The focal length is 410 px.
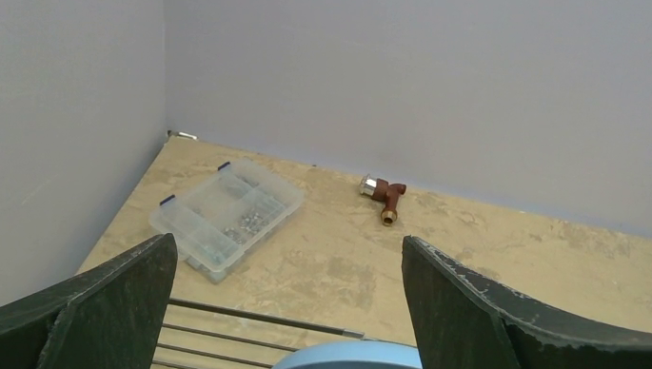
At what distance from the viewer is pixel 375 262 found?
2.091ft

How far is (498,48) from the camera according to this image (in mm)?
654

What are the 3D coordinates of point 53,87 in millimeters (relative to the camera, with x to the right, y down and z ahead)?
(-299, -106, 431)

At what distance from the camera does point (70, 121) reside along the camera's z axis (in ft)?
1.556

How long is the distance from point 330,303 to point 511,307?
50.0 cm

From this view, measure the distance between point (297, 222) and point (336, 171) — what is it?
16.4cm

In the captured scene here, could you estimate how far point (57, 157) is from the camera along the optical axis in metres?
0.465

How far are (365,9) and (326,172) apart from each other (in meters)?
0.297

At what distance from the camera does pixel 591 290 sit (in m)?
0.691

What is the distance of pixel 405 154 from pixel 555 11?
322 mm

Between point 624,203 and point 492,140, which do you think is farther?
point 624,203

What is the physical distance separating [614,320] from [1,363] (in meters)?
0.789

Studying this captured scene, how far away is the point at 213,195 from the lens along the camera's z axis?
24.65 inches

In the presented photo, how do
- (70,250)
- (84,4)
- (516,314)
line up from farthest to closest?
(70,250) → (84,4) → (516,314)

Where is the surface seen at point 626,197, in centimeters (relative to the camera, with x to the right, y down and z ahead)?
(56.6, 2.4, 79.4)

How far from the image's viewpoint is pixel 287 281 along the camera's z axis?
1.881 ft

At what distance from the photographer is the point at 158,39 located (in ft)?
2.164

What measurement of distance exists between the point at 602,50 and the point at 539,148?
18.3 cm

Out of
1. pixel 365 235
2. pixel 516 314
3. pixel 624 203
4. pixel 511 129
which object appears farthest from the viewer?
pixel 624 203

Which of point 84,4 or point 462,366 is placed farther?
point 84,4

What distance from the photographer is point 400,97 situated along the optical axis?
2.339 ft

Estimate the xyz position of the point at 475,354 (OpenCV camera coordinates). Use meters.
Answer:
(0.031, 0.035, 0.086)

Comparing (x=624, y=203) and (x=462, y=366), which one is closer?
(x=462, y=366)
